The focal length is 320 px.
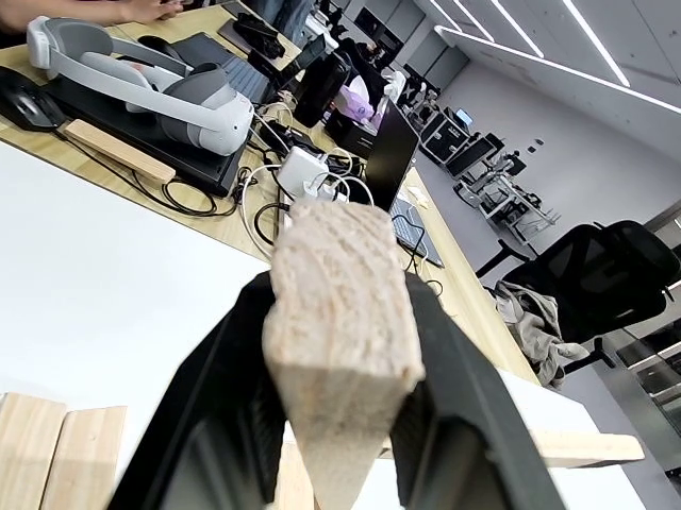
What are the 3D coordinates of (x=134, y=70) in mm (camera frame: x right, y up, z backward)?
(-282, 267, -444)

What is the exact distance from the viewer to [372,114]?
1119 mm

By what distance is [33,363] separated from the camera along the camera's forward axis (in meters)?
0.233

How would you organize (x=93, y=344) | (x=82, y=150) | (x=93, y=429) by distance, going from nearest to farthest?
(x=93, y=429) < (x=93, y=344) < (x=82, y=150)

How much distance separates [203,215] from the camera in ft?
1.487

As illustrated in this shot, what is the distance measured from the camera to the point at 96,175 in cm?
38.6

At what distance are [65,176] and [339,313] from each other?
432mm

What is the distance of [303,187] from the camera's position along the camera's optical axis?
0.557m

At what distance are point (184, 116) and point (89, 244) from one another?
0.212 meters

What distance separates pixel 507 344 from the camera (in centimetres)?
83.1

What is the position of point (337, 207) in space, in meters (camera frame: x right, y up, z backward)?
(0.000, 0.014, -0.081)

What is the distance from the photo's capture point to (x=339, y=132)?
111.2 centimetres

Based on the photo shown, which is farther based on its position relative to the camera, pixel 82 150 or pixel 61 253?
pixel 82 150

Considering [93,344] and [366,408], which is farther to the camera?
[93,344]

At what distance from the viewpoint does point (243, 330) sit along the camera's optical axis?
0.218 ft

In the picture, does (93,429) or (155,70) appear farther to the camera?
(155,70)

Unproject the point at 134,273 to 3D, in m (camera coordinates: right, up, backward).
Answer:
(-0.208, -0.011, -0.330)

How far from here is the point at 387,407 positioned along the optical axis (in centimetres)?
6.2

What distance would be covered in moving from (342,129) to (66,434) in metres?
1.088

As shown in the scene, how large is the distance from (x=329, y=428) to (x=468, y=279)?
3.346 feet

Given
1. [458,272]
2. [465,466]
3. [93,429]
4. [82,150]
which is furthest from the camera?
[458,272]

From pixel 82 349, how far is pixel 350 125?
1012 millimetres

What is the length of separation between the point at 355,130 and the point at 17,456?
1088 mm
